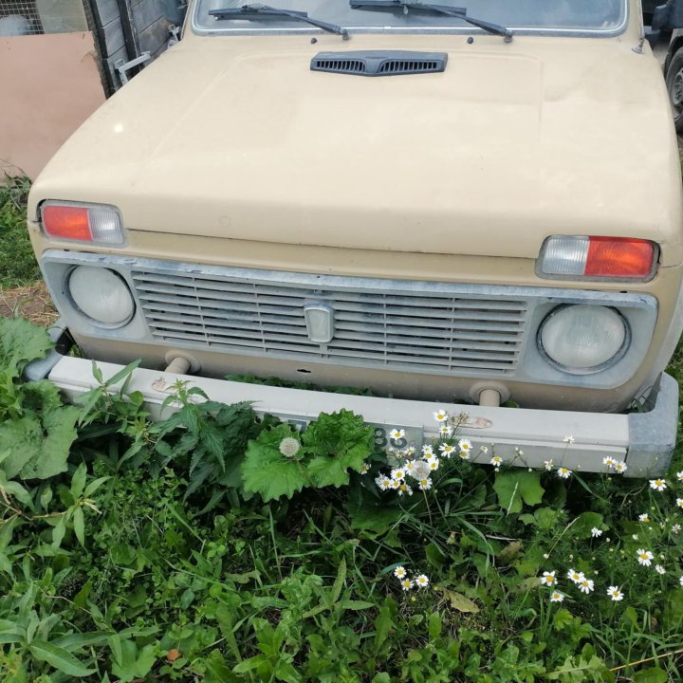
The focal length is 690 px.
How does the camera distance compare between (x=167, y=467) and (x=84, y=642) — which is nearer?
(x=84, y=642)

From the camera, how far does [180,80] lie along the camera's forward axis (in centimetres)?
266

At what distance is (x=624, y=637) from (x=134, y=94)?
2.52 meters

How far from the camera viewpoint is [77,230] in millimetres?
2178

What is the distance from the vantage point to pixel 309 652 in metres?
2.05

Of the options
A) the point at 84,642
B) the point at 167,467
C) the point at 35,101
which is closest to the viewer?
the point at 84,642

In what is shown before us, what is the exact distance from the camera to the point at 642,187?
1909 mm

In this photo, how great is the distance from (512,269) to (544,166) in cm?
32

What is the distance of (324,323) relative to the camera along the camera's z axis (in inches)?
83.7

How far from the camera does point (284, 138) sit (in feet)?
7.15

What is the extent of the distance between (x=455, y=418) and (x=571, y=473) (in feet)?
1.49

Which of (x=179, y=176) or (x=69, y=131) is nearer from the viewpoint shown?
(x=179, y=176)

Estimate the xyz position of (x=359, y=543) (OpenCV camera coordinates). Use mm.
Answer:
(60, 684, 2332)

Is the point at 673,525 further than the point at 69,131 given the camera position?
No

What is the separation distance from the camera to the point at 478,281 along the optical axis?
1969 millimetres

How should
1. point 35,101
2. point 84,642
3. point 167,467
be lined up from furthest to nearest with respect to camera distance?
point 35,101 → point 167,467 → point 84,642

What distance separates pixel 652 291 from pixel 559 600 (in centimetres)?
94

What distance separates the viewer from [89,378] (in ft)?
7.63

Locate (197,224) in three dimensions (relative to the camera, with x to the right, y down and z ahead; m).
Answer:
(-0.43, -0.35, 2.05)

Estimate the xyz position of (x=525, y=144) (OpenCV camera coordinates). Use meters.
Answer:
(0.55, -0.59, 2.07)

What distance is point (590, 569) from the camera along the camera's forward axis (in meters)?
2.13

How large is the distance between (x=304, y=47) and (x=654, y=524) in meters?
2.19

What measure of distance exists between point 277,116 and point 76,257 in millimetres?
805
